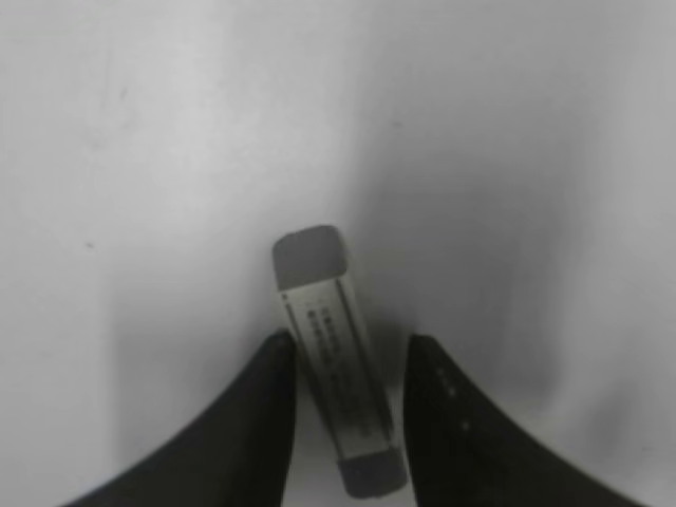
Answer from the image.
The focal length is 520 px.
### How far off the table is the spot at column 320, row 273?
~0.015 m

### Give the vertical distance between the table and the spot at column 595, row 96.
~0.000 m

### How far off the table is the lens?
~0.111 m

